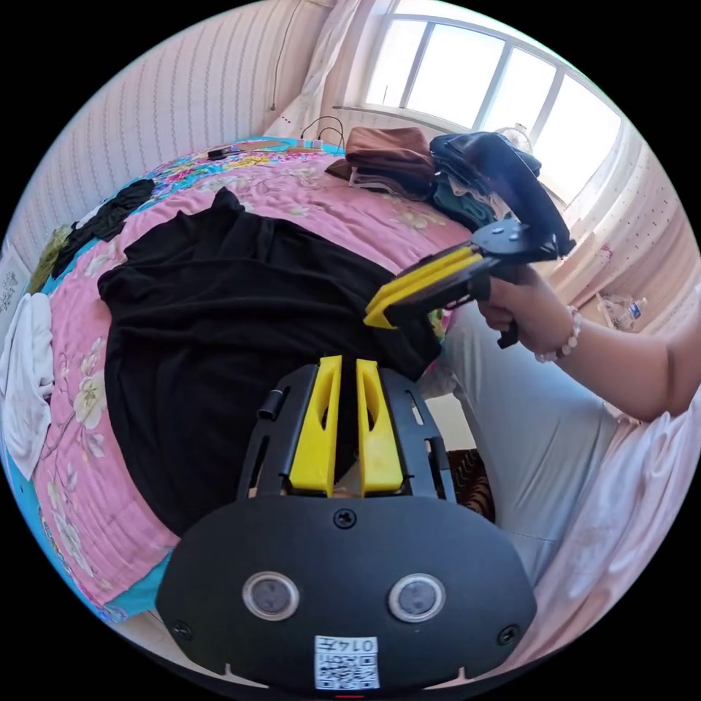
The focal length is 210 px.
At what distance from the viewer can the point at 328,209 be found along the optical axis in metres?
0.401

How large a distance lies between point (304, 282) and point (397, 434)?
0.797ft

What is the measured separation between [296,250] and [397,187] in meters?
0.491

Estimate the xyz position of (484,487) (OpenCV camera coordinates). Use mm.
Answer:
(202, 200, 238)

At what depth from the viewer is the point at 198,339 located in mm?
197

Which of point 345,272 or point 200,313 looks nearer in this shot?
point 200,313

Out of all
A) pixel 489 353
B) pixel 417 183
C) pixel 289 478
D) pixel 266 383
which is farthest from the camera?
pixel 417 183

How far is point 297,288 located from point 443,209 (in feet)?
1.948

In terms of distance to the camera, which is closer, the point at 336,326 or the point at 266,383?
the point at 266,383

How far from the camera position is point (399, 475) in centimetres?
6.2

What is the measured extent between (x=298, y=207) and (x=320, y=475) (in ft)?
1.715

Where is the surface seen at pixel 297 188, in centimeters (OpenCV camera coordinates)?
(-15.9, -48.1, 45.5)

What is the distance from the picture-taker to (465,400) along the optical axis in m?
0.317

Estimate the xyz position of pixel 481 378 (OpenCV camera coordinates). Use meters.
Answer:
(0.205, 0.035, 0.289)

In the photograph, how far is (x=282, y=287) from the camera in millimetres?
253

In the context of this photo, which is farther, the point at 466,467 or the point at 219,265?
the point at 466,467

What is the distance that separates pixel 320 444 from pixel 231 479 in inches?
6.58

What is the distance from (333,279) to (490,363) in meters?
0.272

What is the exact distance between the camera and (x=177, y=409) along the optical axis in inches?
6.48

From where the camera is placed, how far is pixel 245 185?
421 millimetres

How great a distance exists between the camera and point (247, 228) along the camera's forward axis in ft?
0.908

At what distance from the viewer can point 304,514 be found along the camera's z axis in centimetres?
4.5

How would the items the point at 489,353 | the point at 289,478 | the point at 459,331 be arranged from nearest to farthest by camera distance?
the point at 289,478 < the point at 489,353 < the point at 459,331
